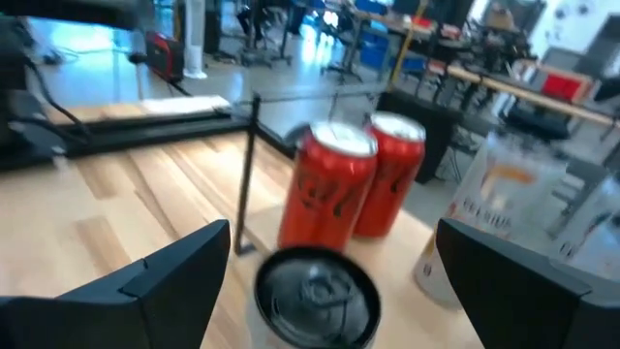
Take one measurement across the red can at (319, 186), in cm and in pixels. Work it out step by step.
Physical size: about 6.1 cm
Edge pixels: (292, 181), (365, 196)
Size in the image = sqrt((365 - 292)^2 + (196 - 181)^2) = 75 px
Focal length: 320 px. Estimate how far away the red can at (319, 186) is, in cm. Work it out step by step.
Depth = focal length * physical size / size in the image = 320 * 6.1 / 75 = 26.0 cm
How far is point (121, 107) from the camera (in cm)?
59.0
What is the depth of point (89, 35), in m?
3.521
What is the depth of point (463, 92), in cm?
264.7
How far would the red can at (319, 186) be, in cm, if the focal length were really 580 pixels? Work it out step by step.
Depth = focal length * physical size / size in the image = 580 * 6.1 / 75 = 47.2 cm
